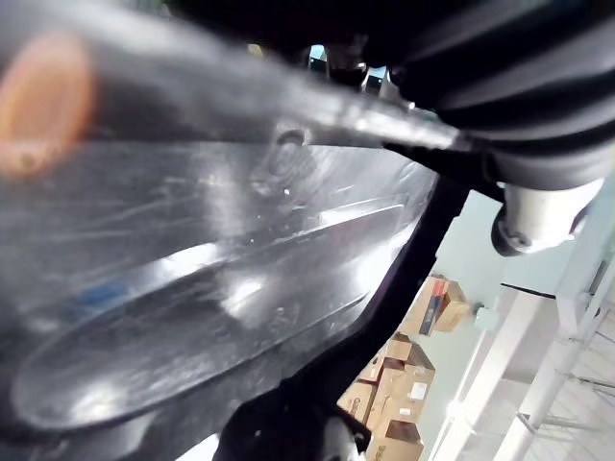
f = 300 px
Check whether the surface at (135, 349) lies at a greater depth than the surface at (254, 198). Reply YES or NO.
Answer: NO.
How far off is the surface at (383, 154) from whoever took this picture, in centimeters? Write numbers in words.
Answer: Sixteen centimetres.
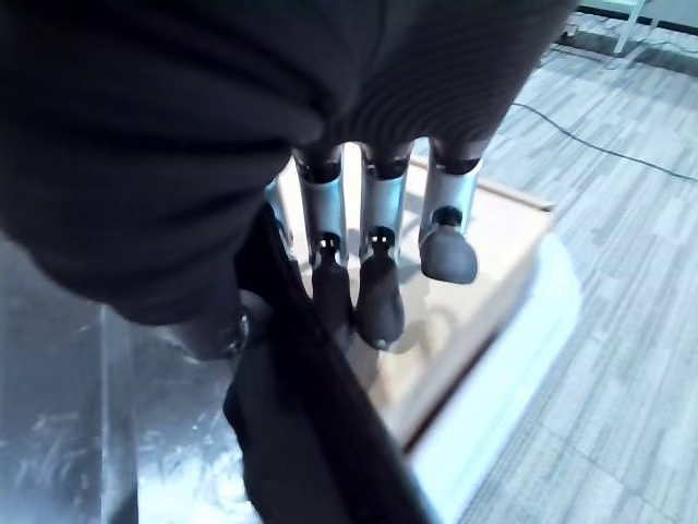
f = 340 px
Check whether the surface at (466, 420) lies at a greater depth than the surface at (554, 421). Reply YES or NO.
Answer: NO.
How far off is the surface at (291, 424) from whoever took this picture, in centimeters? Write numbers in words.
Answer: Eight centimetres.
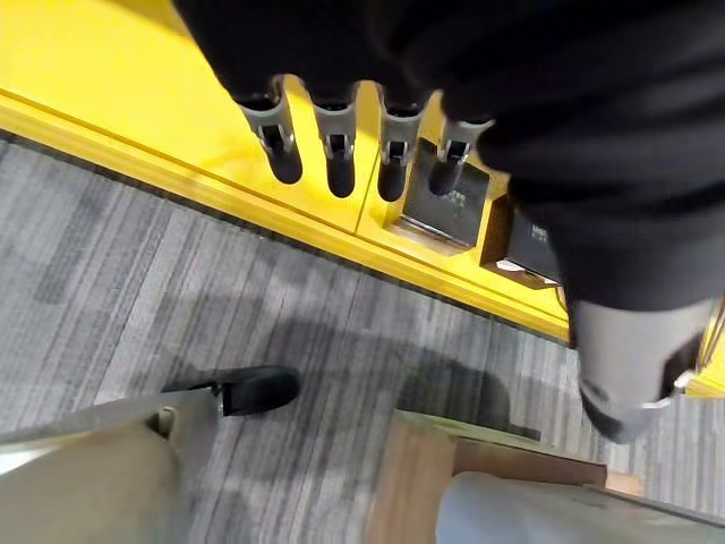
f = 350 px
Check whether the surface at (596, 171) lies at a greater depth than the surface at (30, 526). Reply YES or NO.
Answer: NO.
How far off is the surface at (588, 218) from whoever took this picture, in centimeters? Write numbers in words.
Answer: Eleven centimetres.
